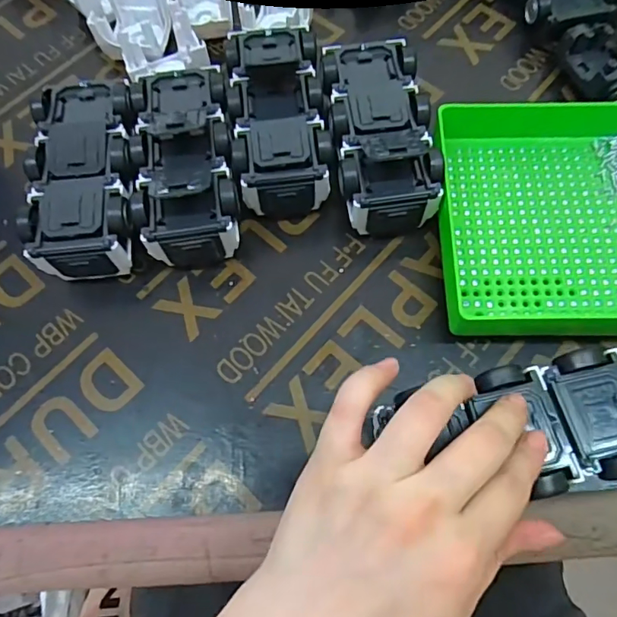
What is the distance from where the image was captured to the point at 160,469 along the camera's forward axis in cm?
27.5

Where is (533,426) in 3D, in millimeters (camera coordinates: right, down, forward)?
(111, 58, 241)

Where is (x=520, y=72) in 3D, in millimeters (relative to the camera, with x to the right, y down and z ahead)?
(160, -179, 371)

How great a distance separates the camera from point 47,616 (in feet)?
1.282

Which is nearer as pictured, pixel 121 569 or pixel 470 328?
pixel 121 569

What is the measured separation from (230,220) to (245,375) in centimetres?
9.2

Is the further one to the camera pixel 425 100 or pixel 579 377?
pixel 425 100

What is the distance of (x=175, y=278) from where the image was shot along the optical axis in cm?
31.9

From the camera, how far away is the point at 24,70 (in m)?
0.380

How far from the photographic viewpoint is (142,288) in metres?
0.316

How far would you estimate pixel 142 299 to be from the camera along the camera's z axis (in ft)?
1.027

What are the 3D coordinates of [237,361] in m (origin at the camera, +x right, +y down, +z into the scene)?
(-0.043, 0.032, 0.297)

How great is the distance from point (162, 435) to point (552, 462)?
0.206 meters

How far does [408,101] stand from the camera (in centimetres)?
31.1

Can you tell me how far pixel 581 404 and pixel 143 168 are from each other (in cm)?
27.6

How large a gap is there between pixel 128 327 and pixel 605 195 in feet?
1.033

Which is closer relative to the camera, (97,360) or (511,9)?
(97,360)

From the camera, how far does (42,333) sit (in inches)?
12.02

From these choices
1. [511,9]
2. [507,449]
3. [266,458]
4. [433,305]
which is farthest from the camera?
[511,9]

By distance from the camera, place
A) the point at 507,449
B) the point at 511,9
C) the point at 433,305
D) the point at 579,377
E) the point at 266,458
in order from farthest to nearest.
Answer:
the point at 511,9
the point at 433,305
the point at 266,458
the point at 579,377
the point at 507,449

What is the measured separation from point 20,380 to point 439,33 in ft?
1.273

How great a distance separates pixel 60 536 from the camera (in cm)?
25.9

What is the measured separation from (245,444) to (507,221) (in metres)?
0.214
